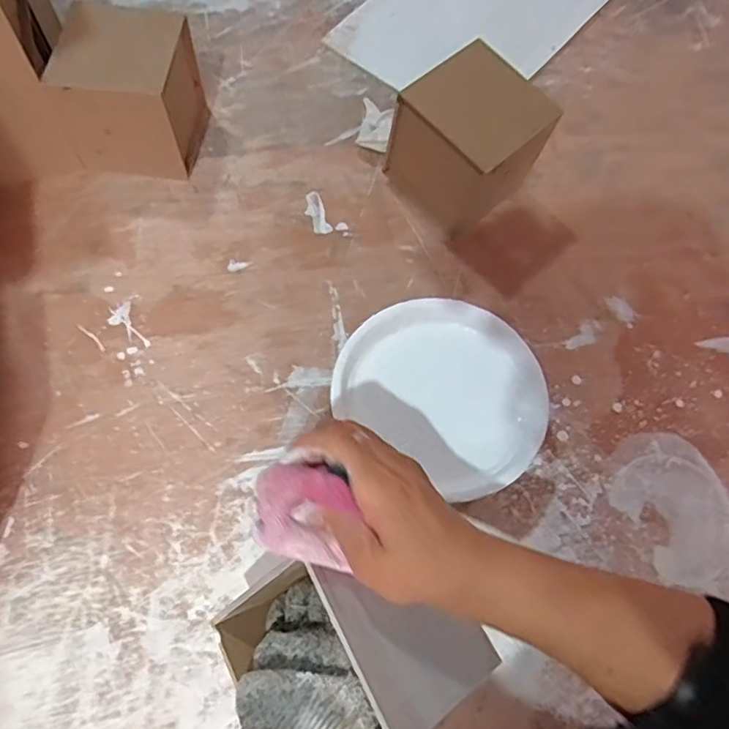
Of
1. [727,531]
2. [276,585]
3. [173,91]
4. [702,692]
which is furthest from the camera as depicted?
[173,91]

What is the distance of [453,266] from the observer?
23.10 inches

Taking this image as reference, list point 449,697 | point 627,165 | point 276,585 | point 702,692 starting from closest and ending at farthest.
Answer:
point 702,692 < point 449,697 < point 276,585 < point 627,165

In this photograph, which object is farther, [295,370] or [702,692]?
[295,370]

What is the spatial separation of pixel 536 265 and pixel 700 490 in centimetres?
25.5

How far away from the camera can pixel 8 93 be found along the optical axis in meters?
0.515

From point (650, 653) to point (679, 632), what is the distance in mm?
19

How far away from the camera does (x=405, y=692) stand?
30.5cm

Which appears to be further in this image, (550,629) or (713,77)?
(713,77)

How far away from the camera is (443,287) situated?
57.9cm

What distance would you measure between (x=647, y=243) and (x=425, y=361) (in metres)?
0.293

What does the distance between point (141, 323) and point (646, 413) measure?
473 mm

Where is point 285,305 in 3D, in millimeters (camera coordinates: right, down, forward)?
(-77, -57, 560)

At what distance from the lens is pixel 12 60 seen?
1.601 ft

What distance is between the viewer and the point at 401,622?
332 millimetres

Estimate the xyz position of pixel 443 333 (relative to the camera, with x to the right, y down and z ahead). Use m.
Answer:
(0.069, -0.027, 0.507)

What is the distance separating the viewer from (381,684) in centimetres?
30.0

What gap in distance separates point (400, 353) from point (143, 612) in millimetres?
287

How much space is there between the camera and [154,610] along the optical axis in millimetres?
442

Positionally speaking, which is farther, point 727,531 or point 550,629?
point 727,531

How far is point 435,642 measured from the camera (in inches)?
13.30

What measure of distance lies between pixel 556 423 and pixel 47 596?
1.439 ft

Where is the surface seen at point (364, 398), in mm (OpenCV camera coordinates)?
(0, 29, 486)
